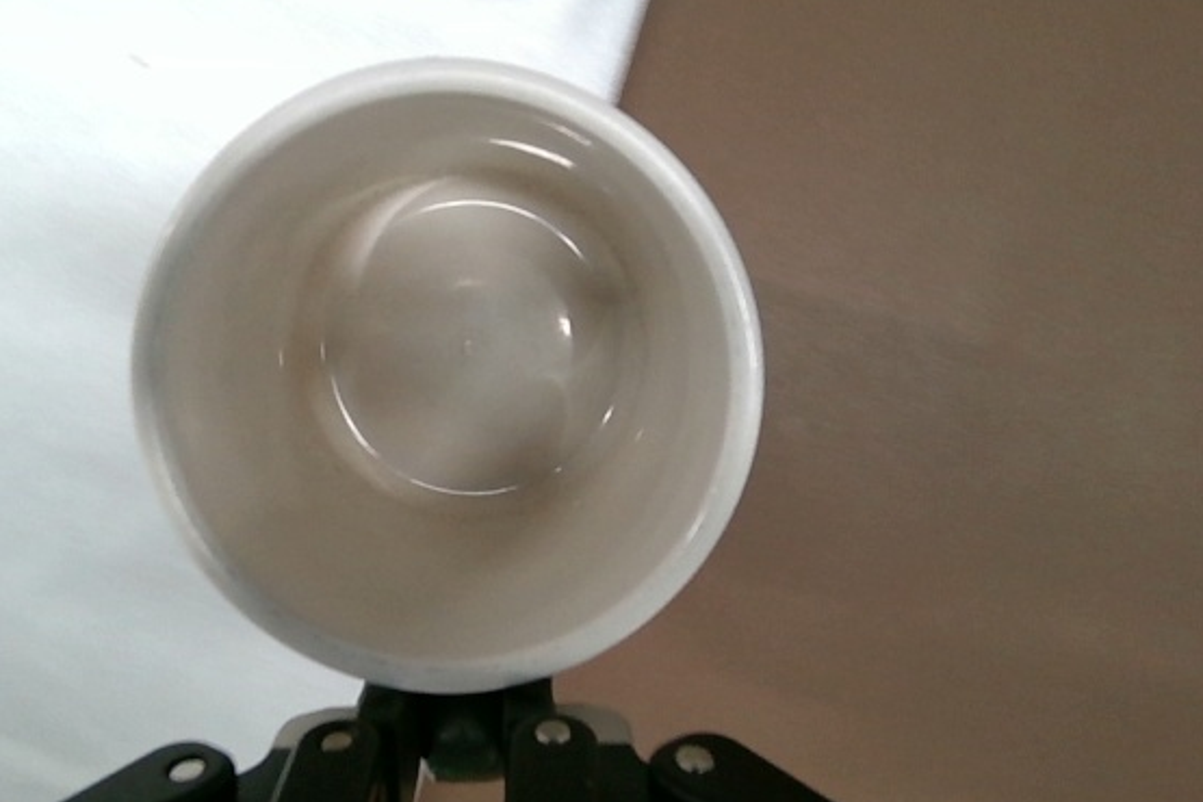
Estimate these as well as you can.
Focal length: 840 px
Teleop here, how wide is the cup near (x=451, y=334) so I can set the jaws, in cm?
10 cm.
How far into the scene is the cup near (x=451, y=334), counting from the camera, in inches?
8 in.
